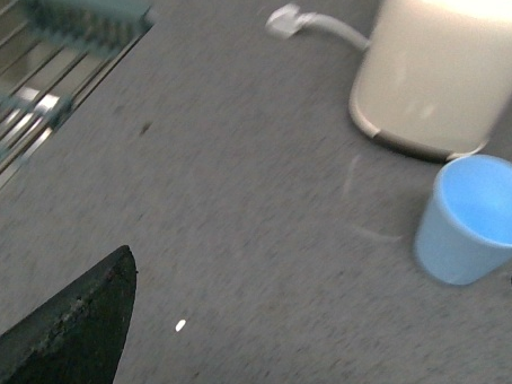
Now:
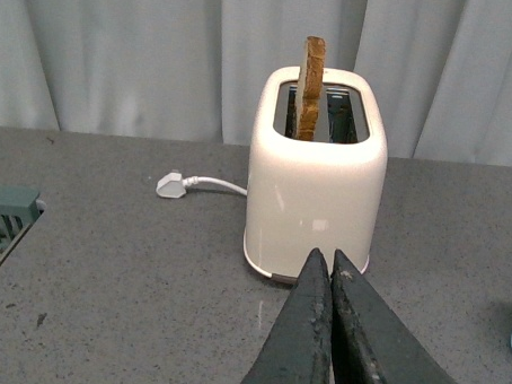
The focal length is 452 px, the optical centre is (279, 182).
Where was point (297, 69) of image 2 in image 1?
out of view
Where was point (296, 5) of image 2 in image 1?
out of view
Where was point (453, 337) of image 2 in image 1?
out of view
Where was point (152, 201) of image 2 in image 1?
[263, 33]
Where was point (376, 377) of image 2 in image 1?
on the gripper
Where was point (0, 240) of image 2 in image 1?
[111, 48]
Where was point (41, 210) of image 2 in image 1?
[151, 23]
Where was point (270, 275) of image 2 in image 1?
[377, 131]
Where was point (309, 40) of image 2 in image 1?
out of view
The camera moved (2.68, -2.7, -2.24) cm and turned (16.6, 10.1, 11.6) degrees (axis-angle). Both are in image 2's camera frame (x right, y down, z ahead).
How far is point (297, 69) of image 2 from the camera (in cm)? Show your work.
Match in image 1: out of view, so can't triangulate
Depth ≈ 53.9 cm
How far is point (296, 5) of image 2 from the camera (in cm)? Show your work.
Match in image 1: out of view, so can't triangulate
Depth ≈ 58.9 cm
